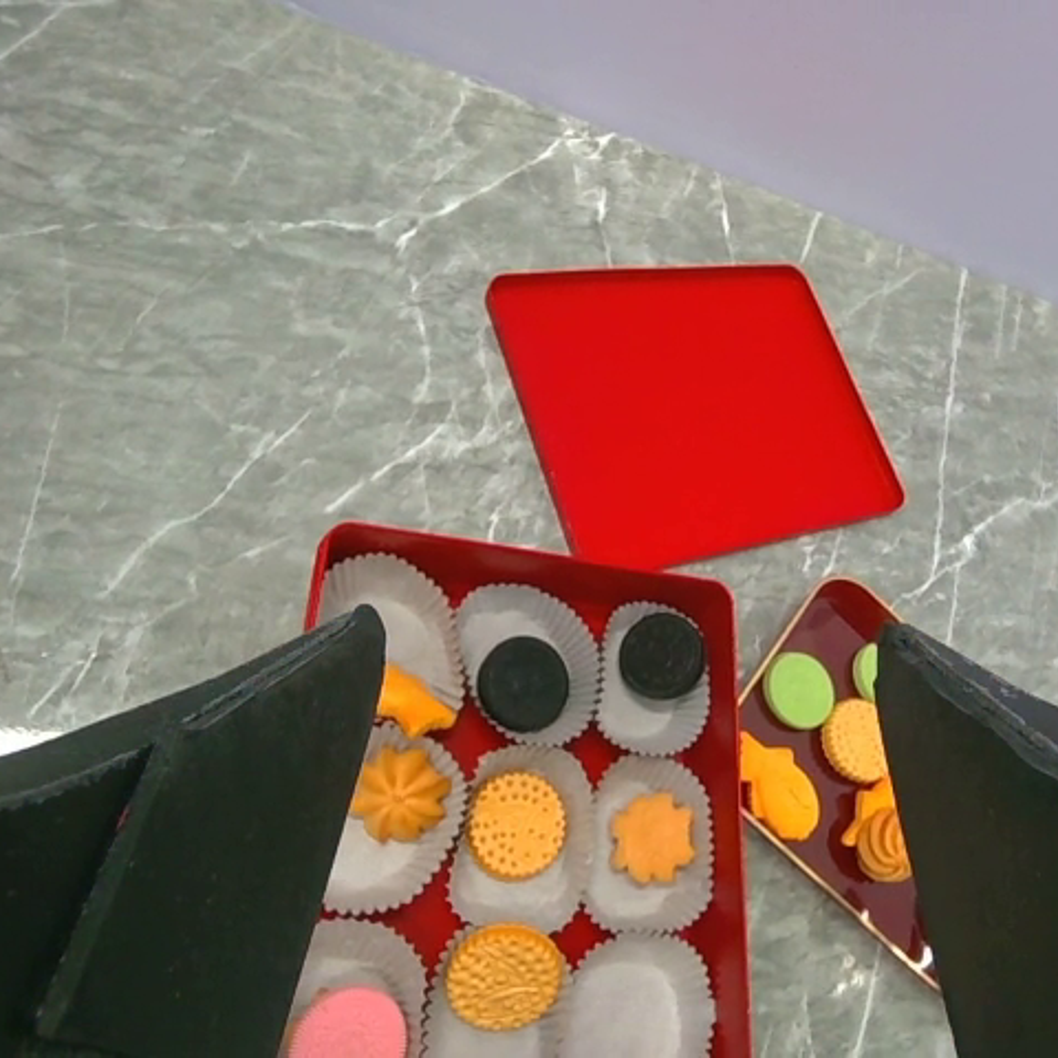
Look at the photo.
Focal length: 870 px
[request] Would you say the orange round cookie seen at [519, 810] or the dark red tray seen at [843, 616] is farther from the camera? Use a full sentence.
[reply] Between the orange round cookie seen at [519, 810] and the dark red tray seen at [843, 616], the greater distance from the camera belongs to the dark red tray.
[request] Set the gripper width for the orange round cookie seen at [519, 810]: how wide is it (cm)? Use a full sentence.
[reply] To fit around the orange round cookie seen at [519, 810], the fingers should spread 4.5 cm.
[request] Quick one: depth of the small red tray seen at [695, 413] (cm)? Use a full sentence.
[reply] The small red tray seen at [695, 413] lies at roughly 55.4 cm from the camera.
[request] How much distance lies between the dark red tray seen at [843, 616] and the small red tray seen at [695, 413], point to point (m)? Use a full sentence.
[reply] Going straight from the dark red tray seen at [843, 616] to the small red tray seen at [695, 413] covers 0.158 m.
